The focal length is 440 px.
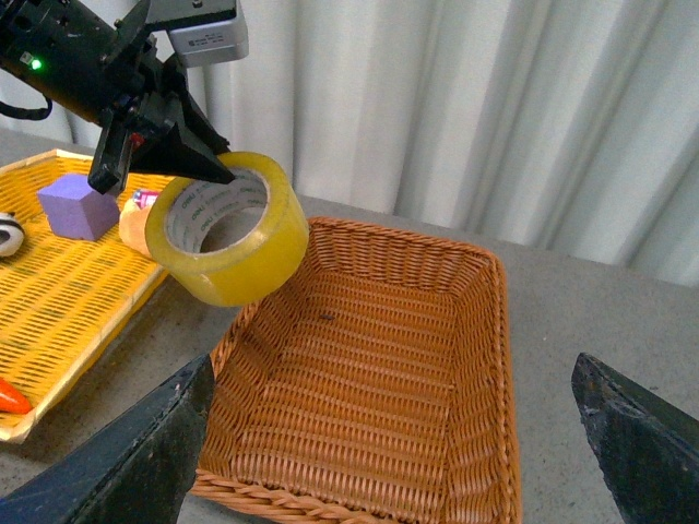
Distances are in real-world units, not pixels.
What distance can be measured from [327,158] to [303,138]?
0.05 meters

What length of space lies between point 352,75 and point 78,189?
1.227 ft

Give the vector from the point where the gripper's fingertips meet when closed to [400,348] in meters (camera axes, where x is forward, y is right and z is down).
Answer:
(0.344, 0.043, 0.061)

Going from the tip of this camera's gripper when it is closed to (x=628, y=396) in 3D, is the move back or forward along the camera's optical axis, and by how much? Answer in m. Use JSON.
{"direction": "back", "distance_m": 0.018}

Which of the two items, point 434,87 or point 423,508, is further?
point 434,87

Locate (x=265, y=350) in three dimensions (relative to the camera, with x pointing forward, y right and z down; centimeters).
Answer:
(40.2, -7.8, 7.7)

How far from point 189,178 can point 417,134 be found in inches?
15.44

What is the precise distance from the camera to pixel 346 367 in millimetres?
419

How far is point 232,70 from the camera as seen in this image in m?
0.59

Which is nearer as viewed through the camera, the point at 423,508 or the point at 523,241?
the point at 423,508

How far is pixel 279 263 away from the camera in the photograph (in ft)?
0.98

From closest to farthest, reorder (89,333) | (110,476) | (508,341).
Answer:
(110,476) → (508,341) → (89,333)

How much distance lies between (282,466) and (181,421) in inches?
11.05

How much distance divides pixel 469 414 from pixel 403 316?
0.14 meters

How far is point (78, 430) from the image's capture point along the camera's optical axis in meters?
0.35

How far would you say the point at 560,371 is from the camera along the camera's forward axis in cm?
45.6

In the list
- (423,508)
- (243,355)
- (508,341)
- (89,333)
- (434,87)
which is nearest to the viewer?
(423,508)

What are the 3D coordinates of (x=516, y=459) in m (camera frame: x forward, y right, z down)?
(0.296, 0.113, 0.132)

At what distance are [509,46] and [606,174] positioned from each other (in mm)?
226

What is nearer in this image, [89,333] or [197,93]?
[89,333]

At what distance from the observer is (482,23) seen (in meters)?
0.52

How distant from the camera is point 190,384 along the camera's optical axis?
0.276 ft

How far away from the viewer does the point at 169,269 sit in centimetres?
28.9

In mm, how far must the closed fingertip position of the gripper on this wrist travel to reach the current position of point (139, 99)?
234

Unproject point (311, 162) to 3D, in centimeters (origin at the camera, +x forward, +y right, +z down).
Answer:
(68.1, -6.0, -16.5)

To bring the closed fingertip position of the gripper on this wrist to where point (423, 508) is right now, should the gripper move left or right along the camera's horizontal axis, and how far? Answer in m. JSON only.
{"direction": "right", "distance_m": 0.046}

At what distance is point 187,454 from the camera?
8.5 centimetres
